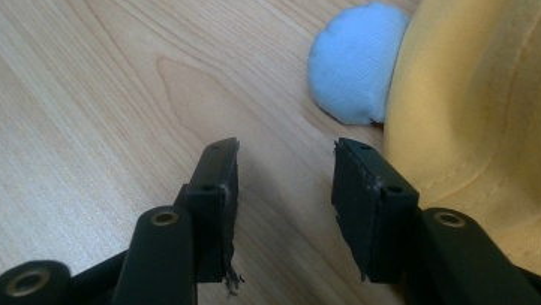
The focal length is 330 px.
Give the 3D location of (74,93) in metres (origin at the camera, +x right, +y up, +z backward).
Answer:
(-0.078, 0.024, -0.125)

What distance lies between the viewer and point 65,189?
0.361 ft

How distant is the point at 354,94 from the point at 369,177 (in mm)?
45

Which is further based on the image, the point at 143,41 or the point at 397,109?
the point at 143,41

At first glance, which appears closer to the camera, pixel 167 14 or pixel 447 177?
pixel 447 177

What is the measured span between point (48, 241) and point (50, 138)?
39 mm

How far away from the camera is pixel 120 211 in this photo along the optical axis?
0.108 m

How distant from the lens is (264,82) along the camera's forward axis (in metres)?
0.130

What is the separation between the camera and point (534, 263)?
0.330 feet

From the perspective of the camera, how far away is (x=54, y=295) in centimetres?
5.0

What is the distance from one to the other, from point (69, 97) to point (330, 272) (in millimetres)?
117

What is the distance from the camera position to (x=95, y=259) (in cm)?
10.1

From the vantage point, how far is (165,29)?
13.9cm

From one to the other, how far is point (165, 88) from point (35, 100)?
2.03 inches

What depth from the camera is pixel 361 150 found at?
87mm

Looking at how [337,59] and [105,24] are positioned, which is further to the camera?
[105,24]

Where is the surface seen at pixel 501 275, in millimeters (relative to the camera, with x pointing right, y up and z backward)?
(37, -20, -54)

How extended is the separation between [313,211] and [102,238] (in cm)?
7.0

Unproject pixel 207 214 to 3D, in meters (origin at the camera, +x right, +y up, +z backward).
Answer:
(-0.014, -0.014, -0.071)

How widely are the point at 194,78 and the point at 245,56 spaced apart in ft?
0.076

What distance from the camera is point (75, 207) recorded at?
108 mm
